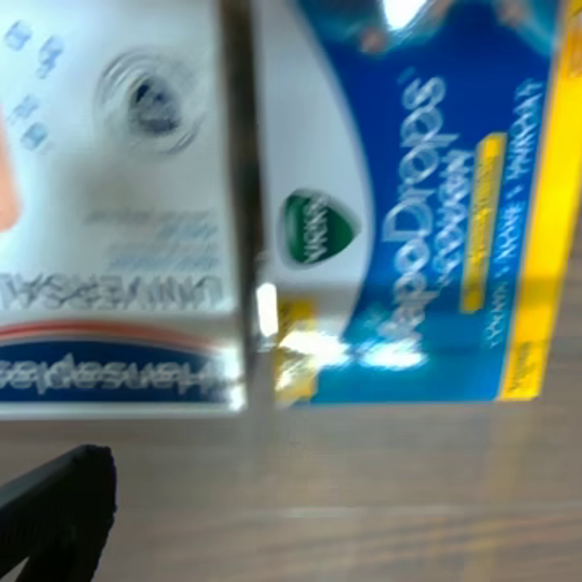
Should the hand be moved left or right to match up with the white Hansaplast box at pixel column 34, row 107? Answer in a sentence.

From the hand's current position, the white Hansaplast box at pixel column 34, row 107 is to the left.

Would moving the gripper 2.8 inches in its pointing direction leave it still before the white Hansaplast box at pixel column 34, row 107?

No

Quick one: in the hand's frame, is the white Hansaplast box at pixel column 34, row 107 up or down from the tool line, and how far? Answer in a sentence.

The TCP, moving up or down in the gripper's own frame to center on the white Hansaplast box at pixel column 34, row 107, needs to go 2.3 inches up.

